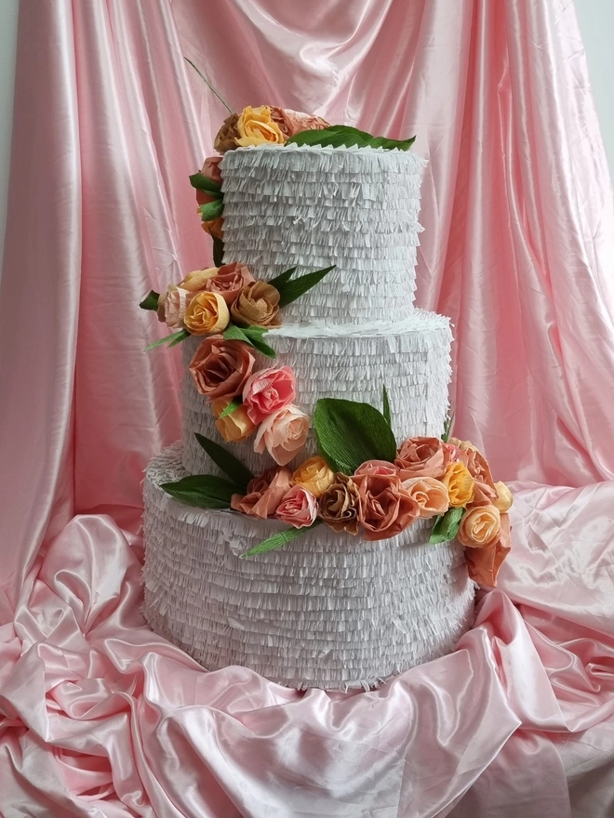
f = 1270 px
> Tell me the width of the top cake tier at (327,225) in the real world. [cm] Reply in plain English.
Around 23 centimeters across.
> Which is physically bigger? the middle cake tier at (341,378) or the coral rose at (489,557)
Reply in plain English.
The middle cake tier, by longest dimension.
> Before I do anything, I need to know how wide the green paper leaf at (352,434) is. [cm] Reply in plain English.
roughly 9 centimeters
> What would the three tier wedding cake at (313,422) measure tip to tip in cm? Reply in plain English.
I make the three tier wedding cake at (313,422) about 68 centimeters.
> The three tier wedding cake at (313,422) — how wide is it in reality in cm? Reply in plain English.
Maybe 35 centimeters.
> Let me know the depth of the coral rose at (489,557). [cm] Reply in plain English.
I'd estimate 158 centimeters.
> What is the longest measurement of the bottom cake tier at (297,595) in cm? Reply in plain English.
It measures roughly 40 centimeters.
